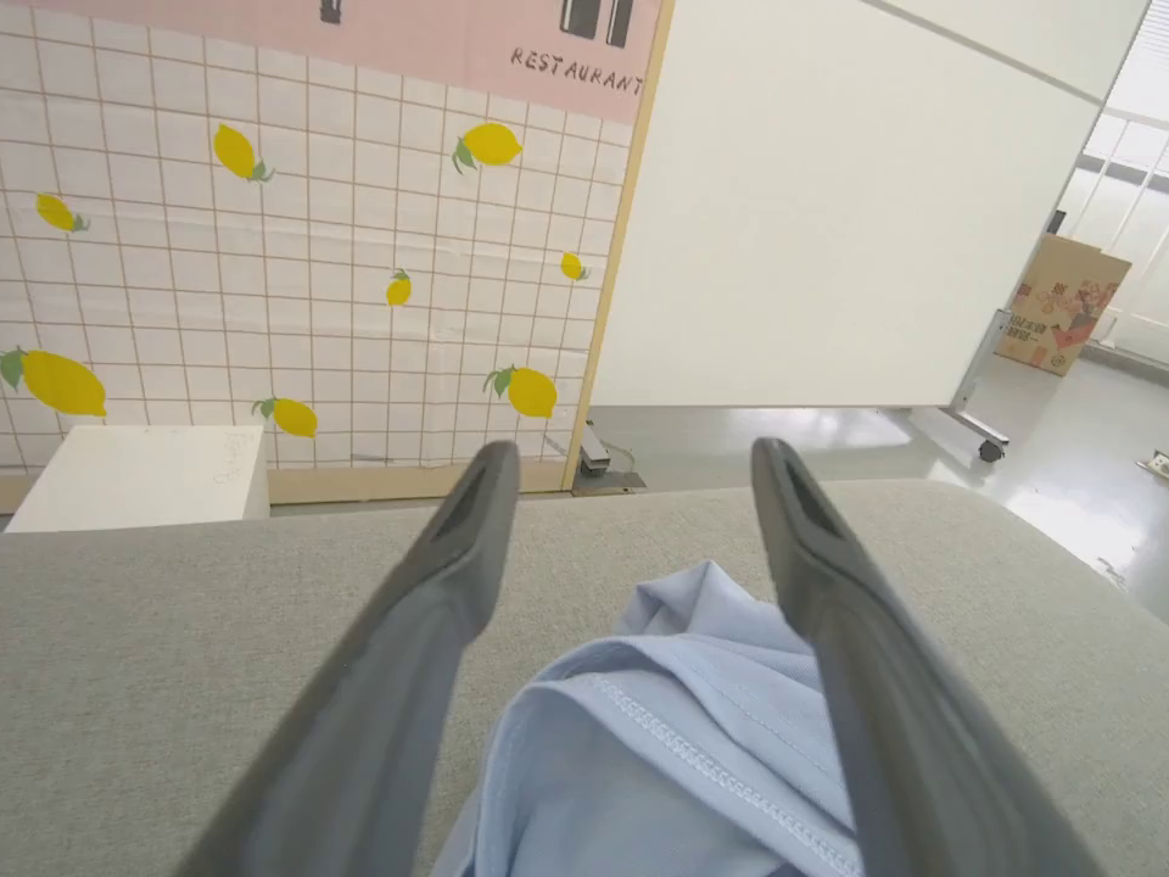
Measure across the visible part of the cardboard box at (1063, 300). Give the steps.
Real span ≈ 50.4 cm
Edge pixels: (1033, 364), (1089, 246)
Span in the image = sqrt((1089 - 1033)^2 + (364 - 246)^2) = 131 px
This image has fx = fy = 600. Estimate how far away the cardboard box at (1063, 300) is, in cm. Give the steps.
Depth = focal length * real span / span in the image = 600 * 50.4 / 131 = 230.8 cm
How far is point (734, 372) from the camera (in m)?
1.320
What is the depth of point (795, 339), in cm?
133.3
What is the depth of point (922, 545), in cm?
51.2
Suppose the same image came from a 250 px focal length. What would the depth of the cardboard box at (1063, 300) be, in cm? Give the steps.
Depth = focal length * real span / span in the image = 250 * 50.4 / 131 = 96.2 cm
